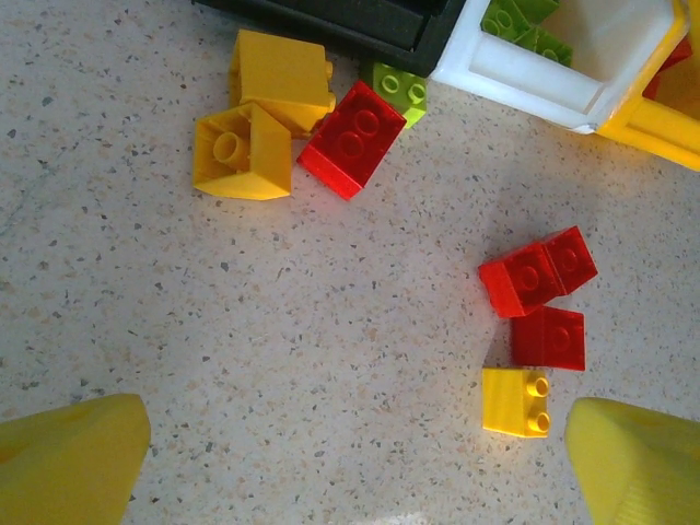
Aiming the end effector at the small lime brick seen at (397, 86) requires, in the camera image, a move up.
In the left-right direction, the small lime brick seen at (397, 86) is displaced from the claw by 2.0 centimetres right.
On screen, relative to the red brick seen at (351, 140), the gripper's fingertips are lower.
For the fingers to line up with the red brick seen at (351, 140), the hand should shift 0.3 centimetres left.
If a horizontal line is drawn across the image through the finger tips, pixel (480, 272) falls above it.
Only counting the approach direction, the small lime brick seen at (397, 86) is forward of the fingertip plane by 16.4 centimetres.
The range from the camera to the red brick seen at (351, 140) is 20.0 centimetres.
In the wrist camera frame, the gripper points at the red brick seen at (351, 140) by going up.
